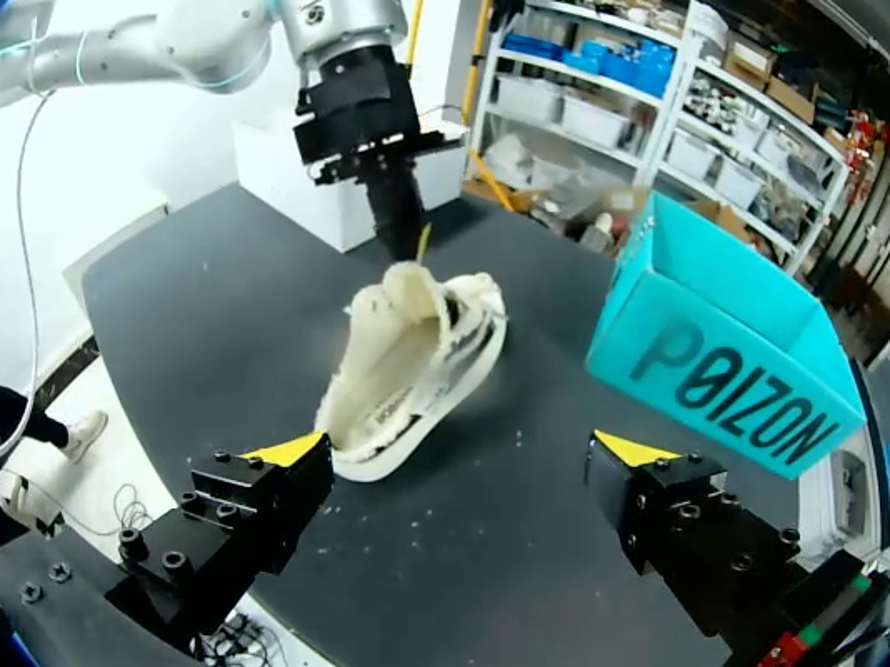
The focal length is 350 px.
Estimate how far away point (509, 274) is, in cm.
51.3
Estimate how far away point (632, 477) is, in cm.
7.8
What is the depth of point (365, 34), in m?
0.18
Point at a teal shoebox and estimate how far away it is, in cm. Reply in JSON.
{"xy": [712, 336], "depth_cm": 28.6}
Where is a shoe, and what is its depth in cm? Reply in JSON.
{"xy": [425, 337], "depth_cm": 33.3}
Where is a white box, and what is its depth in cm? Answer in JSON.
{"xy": [689, 154], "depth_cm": 158.7}
